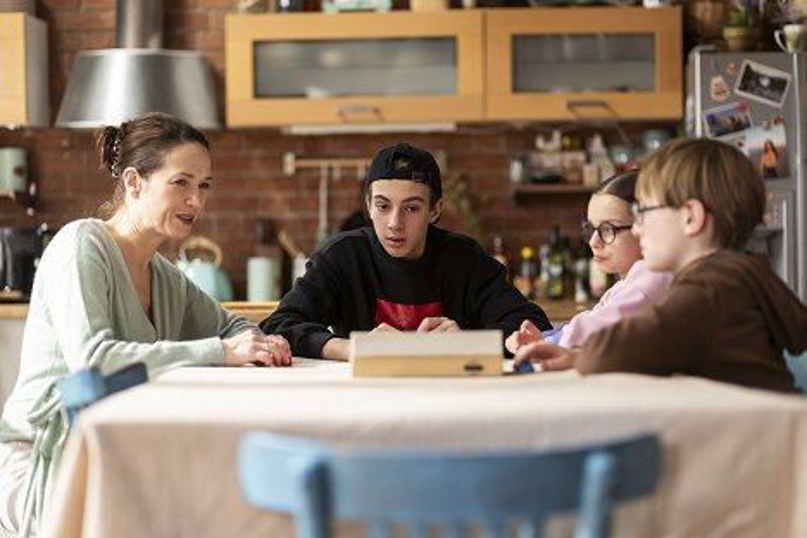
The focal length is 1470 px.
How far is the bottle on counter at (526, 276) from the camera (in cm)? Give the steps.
Endpoints: (530, 246), (524, 295)
True span ~ 20.2 cm
Span in pixels = sqrt((530 - 524)**2 + (295 - 246)**2) = 49 px
Depth = focal length * true span / span in pixels = 1470 * 20.2 / 49 = 606.0 cm
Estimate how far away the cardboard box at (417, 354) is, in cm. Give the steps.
Endpoints: (349, 354), (503, 354)
True span ~ 23.3 cm
Span in pixels = 503 - 349 = 154 px
Depth = focal length * true span / span in pixels = 1470 * 23.3 / 154 = 222.4 cm
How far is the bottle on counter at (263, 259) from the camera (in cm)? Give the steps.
Endpoints: (263, 216), (263, 302)
True span ~ 34.8 cm
Span in pixels = 302 - 216 = 86 px
Depth = focal length * true span / span in pixels = 1470 * 34.8 / 86 = 594.8 cm
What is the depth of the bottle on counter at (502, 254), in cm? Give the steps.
Endpoints: (497, 235), (509, 278)
True span ~ 18.2 cm
Span in pixels = sqrt((509 - 497)**2 + (278 - 235)**2) = 45 px
Depth = focal length * true span / span in pixels = 1470 * 18.2 / 45 = 594.5 cm
